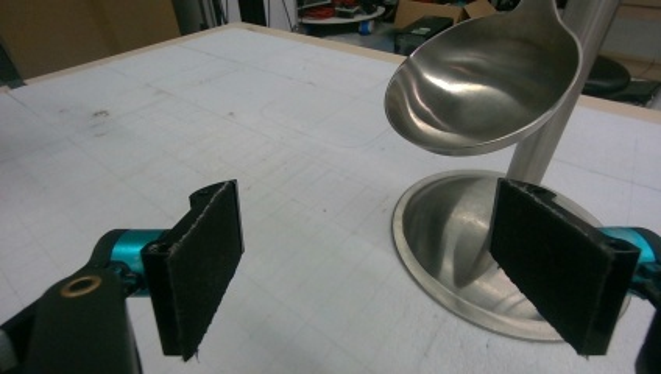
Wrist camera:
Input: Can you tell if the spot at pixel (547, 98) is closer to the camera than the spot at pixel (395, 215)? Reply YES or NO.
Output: YES
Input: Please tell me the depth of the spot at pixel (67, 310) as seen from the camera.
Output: 5.4 cm
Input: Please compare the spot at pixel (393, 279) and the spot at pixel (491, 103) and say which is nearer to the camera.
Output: the spot at pixel (491, 103)
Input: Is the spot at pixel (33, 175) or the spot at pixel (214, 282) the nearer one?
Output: the spot at pixel (214, 282)
